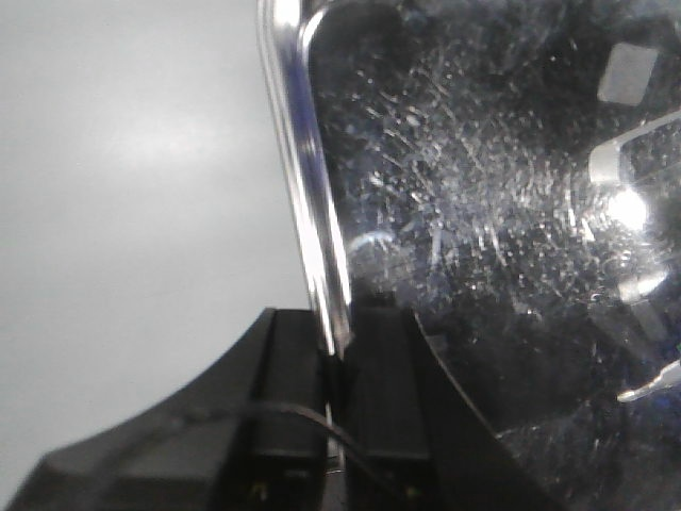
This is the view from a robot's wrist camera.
foreground pick, the scratched silver tray located at [501, 191] vs point [279, 388]: point [279, 388]
point [359, 149] distance to camera (cm): 15.9
estimated depth of point [246, 464] (cm): 7.6
point [616, 157] observed depth (cm): 16.9
camera-nearest of point [404, 423] and point [678, 345]: point [404, 423]
